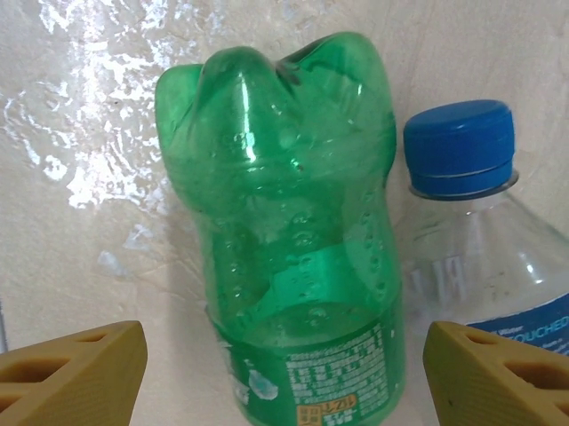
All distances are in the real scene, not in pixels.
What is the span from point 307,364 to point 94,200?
9.4 centimetres

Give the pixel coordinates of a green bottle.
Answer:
[293, 257]

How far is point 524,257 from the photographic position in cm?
10.4

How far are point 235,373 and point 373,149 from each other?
0.243 feet

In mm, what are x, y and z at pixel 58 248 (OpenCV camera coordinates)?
(-85, 14, 131)

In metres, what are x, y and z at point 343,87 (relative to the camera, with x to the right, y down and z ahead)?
(0.014, -0.029, 0.081)

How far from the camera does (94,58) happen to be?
0.112m

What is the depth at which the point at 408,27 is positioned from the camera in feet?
0.395

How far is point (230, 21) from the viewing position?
0.113m

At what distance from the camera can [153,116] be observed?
0.120 meters

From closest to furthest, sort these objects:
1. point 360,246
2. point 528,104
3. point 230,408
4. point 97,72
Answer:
1. point 360,246
2. point 97,72
3. point 528,104
4. point 230,408

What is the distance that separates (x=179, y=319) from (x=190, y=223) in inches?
1.74

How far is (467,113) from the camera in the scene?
0.102 metres

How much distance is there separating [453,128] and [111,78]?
4.25 inches

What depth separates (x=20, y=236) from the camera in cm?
12.8

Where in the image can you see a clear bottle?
(484, 257)

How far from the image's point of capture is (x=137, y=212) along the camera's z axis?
130mm

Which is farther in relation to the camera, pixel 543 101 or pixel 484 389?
pixel 543 101

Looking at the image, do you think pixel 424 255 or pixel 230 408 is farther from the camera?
pixel 230 408
